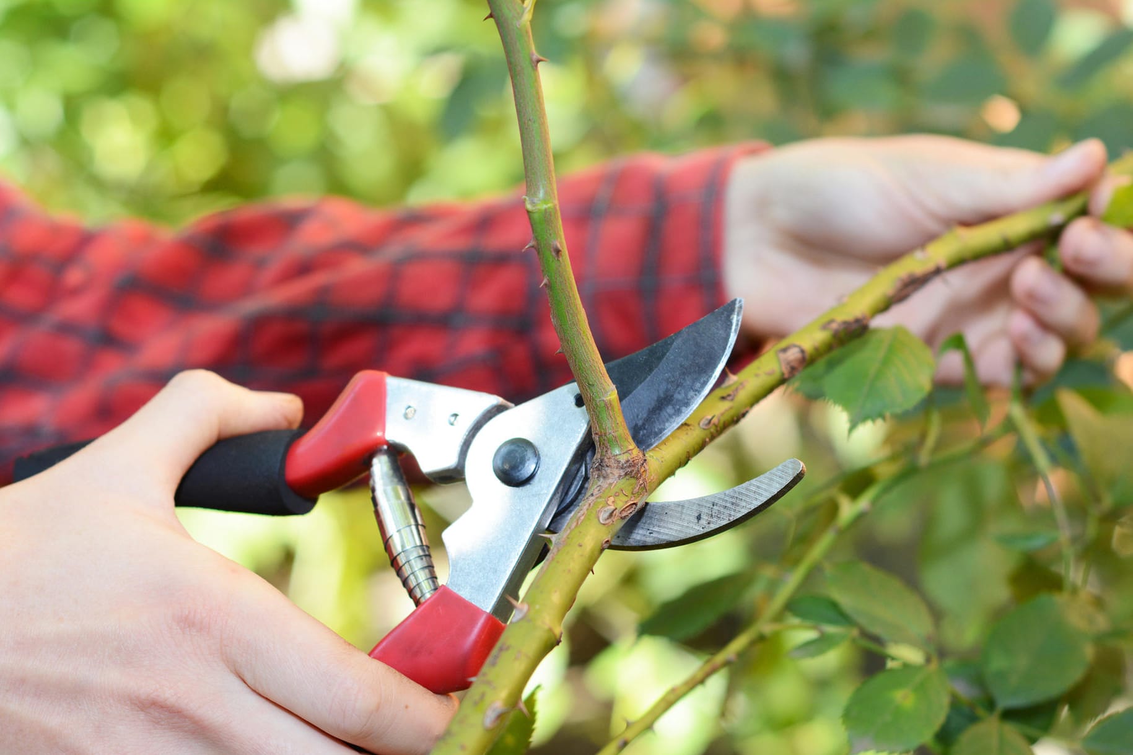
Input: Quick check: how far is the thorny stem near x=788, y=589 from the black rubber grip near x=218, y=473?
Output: 15.7 cm
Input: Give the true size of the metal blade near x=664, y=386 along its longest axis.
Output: 7.1 cm
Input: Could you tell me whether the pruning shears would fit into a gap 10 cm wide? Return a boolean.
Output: true
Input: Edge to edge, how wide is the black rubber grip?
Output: 1.8 cm
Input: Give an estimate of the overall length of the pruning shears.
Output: 19.3 cm
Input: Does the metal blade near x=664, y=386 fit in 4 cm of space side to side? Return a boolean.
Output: true
